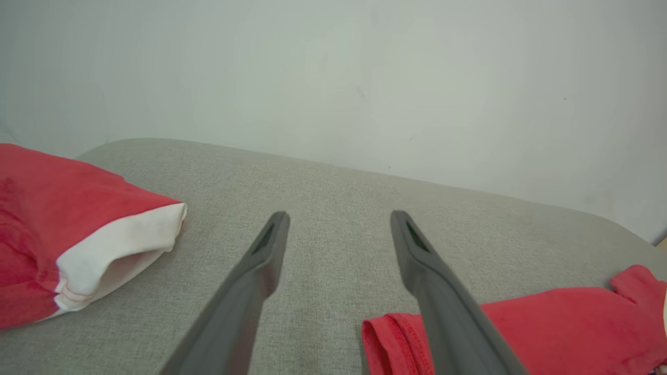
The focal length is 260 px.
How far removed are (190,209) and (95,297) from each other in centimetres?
10.6

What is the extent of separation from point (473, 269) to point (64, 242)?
1.000ft

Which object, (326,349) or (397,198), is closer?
(326,349)

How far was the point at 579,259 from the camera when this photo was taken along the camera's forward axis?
29.1cm

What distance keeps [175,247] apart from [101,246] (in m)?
0.071

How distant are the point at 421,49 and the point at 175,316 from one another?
578mm

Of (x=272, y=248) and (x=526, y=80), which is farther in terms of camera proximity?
(x=526, y=80)

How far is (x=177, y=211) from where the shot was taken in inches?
7.68

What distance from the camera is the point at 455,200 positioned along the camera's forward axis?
35.8 cm

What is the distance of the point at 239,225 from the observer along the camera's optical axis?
24.5 centimetres

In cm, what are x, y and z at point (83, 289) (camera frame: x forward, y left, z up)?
(13.3, 13.6, -6.0)

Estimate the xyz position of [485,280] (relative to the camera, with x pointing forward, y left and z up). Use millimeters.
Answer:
(228, -139, -90)

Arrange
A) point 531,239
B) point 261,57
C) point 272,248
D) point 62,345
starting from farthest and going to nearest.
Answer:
point 261,57 > point 531,239 > point 62,345 > point 272,248

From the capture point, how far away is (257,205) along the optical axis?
0.900 ft

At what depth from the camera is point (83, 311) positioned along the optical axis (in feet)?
0.513

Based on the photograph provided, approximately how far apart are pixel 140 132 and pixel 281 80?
333mm

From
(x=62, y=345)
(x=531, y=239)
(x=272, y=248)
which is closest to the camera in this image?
(x=272, y=248)

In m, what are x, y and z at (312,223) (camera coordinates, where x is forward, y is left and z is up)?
(0.262, 0.019, -0.044)

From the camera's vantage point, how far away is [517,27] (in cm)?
50.7

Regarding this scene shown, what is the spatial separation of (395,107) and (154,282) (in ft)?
1.744

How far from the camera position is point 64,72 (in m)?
0.476

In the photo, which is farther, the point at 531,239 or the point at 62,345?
the point at 531,239

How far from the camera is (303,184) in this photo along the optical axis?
33.0 cm
